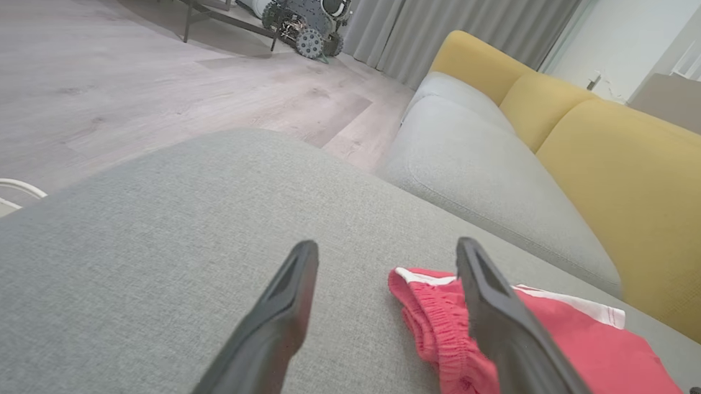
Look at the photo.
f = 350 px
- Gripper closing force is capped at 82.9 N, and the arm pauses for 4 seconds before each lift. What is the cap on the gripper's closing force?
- The gripper's closing force is capped at 82.9 N.
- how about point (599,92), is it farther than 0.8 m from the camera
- Yes.
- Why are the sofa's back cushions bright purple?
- The sofa's back cushions are yellow, not purple.
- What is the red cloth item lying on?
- It is lying on the grey seat of the sofa.
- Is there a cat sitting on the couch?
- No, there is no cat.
